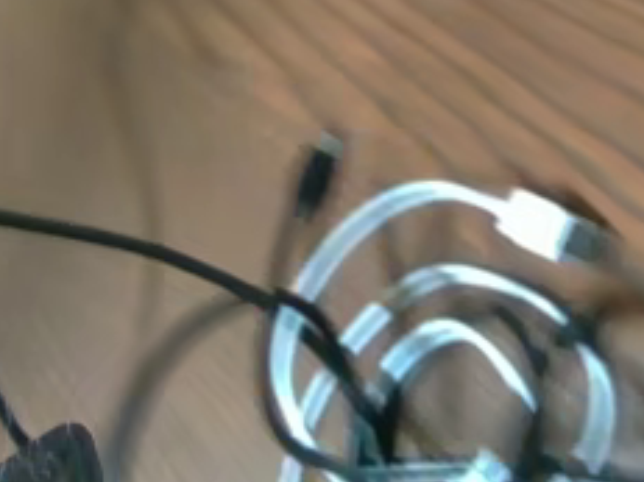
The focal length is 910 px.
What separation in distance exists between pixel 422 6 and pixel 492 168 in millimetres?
70

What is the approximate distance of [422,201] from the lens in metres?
0.292

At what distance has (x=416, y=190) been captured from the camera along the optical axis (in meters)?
0.294

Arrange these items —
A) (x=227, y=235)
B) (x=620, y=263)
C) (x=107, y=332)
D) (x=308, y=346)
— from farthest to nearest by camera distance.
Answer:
(x=107, y=332)
(x=227, y=235)
(x=308, y=346)
(x=620, y=263)

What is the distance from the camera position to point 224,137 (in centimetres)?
35.8

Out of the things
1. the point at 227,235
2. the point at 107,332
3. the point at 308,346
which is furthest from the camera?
the point at 107,332

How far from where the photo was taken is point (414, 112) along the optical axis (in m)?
0.303

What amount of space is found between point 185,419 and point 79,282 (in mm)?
91

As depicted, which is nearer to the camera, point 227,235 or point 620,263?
point 620,263

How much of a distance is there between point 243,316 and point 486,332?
0.098 m

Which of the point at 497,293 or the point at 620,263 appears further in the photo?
the point at 497,293

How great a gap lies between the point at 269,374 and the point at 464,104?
0.113 metres

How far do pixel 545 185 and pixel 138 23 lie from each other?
8.90 inches

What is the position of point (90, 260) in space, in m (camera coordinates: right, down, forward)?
(-0.095, 0.007, 0.392)

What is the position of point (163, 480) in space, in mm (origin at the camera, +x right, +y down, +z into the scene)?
(-55, 84, 334)

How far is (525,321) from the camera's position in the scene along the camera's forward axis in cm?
25.9

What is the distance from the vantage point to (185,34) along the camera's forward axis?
15.35 inches

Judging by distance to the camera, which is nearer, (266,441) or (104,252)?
(266,441)

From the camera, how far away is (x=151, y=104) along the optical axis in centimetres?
39.3

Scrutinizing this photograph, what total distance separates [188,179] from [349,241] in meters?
0.089

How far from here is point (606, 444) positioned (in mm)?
236

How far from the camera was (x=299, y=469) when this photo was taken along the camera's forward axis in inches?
11.72

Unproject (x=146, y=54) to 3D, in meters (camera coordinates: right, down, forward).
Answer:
(-0.076, -0.083, 0.403)
